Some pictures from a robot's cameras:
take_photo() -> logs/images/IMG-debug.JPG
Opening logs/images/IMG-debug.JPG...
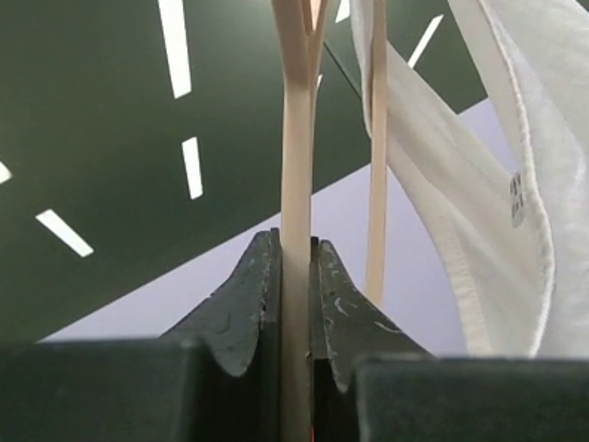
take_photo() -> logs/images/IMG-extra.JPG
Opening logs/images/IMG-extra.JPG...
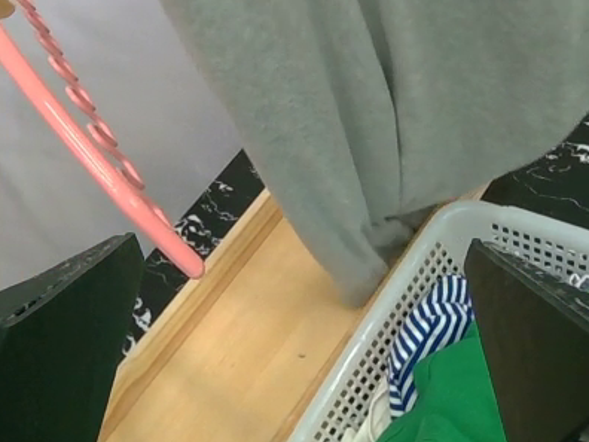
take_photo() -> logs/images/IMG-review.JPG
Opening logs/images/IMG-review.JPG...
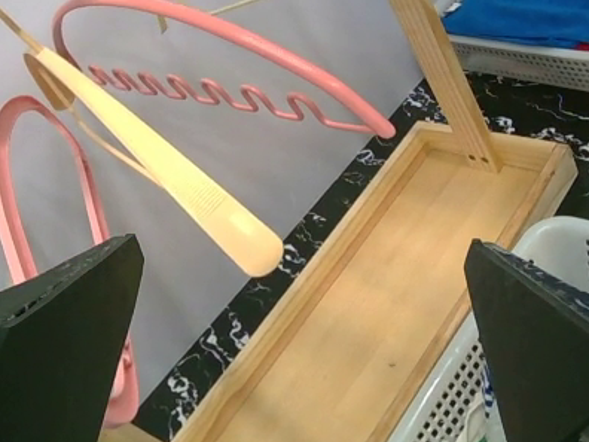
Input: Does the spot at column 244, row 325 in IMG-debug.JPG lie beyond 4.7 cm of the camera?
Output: Yes.
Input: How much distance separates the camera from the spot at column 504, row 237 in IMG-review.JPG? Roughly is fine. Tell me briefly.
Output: Maybe 67 cm.
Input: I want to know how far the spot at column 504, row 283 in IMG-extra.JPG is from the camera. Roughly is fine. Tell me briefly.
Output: Looks like 12 cm.
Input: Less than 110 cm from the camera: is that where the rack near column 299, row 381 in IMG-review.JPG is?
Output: Yes.
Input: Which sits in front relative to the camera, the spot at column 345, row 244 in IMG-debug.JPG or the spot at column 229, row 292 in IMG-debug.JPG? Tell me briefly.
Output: The spot at column 229, row 292 in IMG-debug.JPG, I think.
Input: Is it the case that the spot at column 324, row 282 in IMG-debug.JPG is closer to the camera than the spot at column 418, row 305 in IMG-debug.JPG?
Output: Yes.
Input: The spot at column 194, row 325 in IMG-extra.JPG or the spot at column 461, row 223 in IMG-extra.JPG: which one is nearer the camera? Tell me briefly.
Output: The spot at column 461, row 223 in IMG-extra.JPG.
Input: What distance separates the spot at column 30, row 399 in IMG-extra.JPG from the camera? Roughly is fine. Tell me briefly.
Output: That's 10 cm.
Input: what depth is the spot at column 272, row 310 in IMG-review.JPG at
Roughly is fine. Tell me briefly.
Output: Close to 77 cm.
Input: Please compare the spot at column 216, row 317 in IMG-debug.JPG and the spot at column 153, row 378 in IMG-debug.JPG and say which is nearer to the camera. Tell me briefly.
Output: Looks like the spot at column 153, row 378 in IMG-debug.JPG.
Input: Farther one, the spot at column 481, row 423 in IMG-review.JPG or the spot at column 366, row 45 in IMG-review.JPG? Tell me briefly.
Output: The more distant is the spot at column 366, row 45 in IMG-review.JPG.
